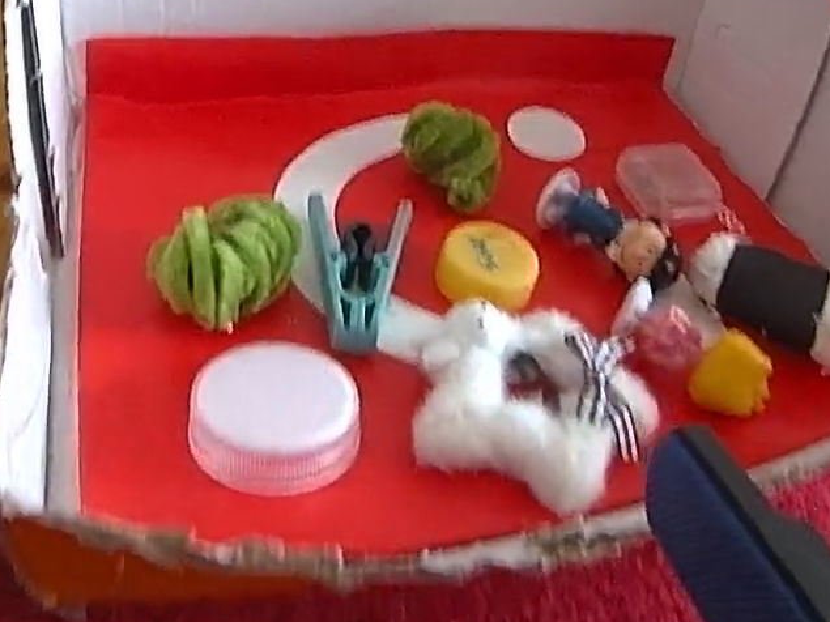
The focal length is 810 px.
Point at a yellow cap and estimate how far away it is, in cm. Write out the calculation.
Pixel: (482, 261)
Edges: (438, 256), (538, 273)
Size in pixels = sqrt((538 - 438)^2 + (273 - 256)^2) = 101 px
Actual size ≈ 2.6 cm
Distance from the camera = focal length * actual size / size in pixels = 810 * 2.6 / 101 = 20.9 cm
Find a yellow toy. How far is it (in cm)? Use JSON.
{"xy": [730, 379], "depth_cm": 16.9}
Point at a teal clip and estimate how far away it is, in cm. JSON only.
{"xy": [360, 273], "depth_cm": 20.3}
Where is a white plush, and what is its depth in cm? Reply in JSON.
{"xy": [468, 426], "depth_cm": 15.7}
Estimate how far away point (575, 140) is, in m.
0.271
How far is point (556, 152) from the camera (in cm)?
26.4
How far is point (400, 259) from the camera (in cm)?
21.8
